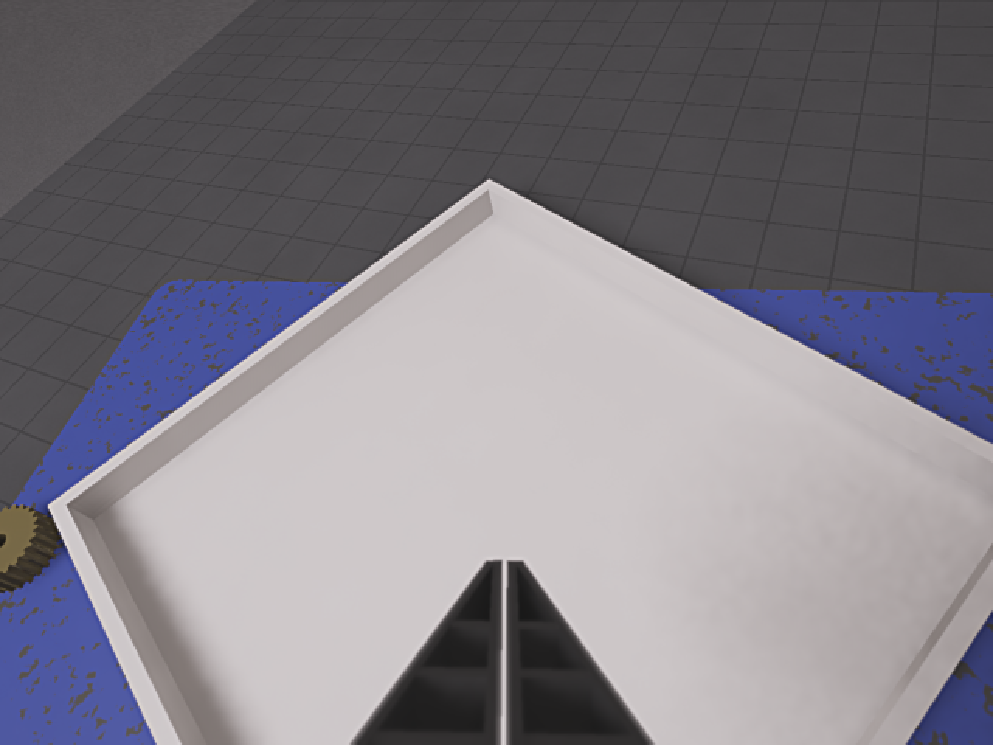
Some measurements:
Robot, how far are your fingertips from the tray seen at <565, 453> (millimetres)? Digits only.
116

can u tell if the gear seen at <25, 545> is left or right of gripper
left

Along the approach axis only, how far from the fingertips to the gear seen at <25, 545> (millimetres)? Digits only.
113

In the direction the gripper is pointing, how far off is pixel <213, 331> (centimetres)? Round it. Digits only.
20

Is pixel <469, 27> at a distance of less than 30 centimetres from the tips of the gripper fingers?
no

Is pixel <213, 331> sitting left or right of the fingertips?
left

